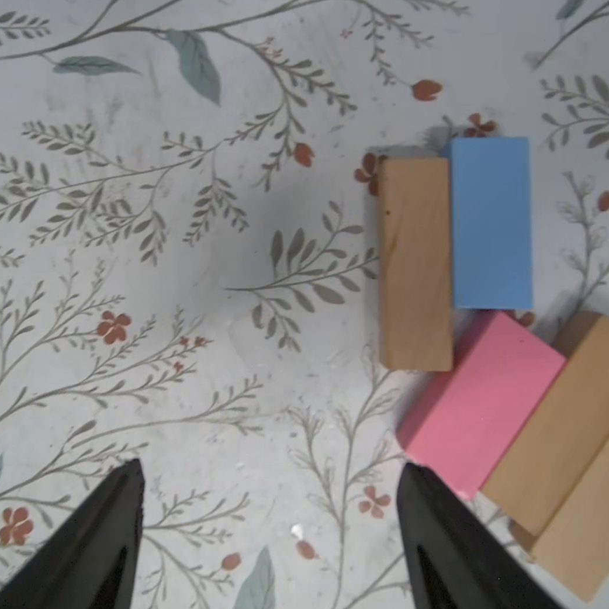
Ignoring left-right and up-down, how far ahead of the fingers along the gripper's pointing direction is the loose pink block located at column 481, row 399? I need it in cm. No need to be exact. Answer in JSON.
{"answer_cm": 5}
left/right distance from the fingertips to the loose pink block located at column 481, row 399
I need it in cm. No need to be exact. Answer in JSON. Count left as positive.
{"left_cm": -7}
